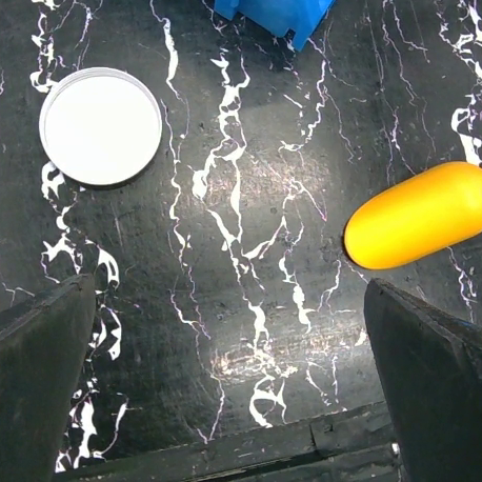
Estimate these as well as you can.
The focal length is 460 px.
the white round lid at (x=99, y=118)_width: 9 cm
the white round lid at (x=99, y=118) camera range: 33 cm
